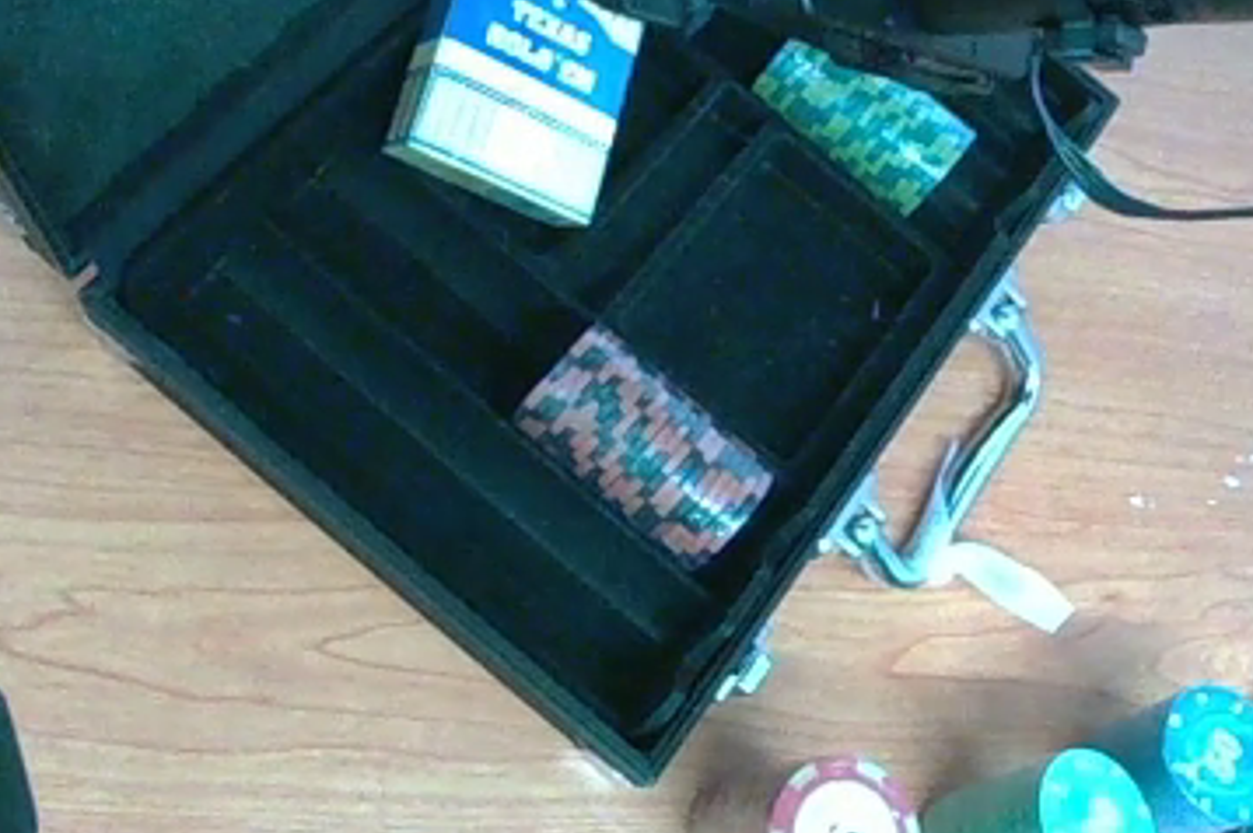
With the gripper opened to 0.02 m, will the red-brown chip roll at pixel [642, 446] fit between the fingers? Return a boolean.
false
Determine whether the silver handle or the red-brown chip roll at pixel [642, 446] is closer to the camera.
red-brown chip roll
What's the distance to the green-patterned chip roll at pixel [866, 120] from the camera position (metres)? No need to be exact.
0.45
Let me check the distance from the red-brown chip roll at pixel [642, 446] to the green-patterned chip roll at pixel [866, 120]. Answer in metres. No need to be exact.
0.14
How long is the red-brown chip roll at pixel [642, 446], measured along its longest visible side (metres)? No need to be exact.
0.07
